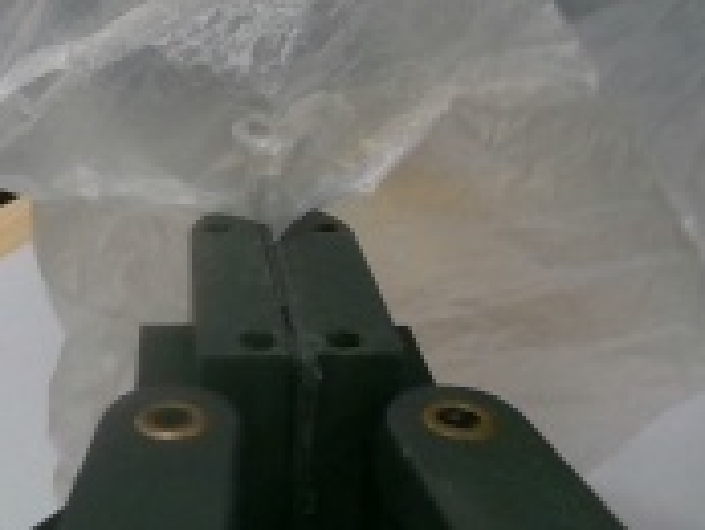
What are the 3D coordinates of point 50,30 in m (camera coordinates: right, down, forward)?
(-0.047, -0.037, 0.132)

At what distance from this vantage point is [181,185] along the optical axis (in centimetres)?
12.9

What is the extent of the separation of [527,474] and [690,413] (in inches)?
17.47

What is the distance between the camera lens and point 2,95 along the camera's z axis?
0.422 feet

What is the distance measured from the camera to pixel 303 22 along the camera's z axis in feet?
0.44

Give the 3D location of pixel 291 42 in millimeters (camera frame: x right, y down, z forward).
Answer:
(-9, -33, 131)

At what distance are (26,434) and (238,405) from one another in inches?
13.94

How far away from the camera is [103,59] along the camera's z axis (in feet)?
0.41

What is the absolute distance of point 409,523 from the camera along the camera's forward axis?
2.72 inches

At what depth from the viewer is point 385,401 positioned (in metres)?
0.08

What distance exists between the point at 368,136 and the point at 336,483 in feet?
0.22

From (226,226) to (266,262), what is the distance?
1.6 centimetres

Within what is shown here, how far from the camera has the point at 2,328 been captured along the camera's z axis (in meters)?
0.46

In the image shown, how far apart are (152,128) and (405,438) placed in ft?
0.24

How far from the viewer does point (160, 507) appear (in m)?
0.06

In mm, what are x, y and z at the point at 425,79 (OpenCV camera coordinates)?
(11, -29, 142)

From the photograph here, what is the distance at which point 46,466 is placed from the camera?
385 millimetres

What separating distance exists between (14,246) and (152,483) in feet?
1.73
